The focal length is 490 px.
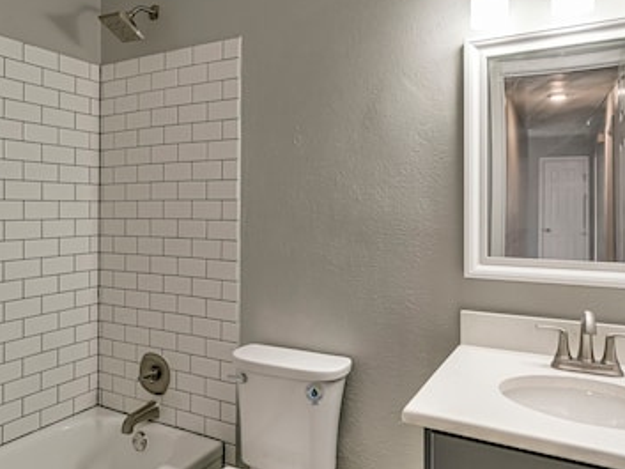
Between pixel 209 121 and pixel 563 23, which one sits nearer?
pixel 563 23

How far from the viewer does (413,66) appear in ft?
5.18

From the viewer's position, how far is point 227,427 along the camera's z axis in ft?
6.51

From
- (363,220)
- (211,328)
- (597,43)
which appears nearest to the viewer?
(597,43)

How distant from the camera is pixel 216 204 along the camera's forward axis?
1.96 m

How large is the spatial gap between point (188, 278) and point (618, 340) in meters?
1.51

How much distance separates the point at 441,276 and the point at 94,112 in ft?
5.70

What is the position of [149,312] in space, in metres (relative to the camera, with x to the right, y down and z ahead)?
(-0.71, 0.34, 2.16)

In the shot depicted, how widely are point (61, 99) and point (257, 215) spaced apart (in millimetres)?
1046

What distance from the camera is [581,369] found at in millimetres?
1288

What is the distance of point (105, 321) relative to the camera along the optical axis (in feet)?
7.54

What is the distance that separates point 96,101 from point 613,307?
221 cm

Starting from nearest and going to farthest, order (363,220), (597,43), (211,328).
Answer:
(597,43) < (363,220) < (211,328)

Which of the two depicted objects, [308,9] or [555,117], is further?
[308,9]

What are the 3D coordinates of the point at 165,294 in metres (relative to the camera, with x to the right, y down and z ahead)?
(-0.63, 0.25, 2.11)

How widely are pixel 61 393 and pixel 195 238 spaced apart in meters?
0.93

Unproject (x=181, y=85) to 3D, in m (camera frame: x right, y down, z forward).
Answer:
(-0.55, -0.63, 2.03)

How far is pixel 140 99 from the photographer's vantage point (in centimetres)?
214

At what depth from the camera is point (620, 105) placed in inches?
52.5

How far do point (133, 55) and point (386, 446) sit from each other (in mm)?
1912

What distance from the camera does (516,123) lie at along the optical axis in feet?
4.77

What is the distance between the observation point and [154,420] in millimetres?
2143

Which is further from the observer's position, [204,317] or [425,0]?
[204,317]
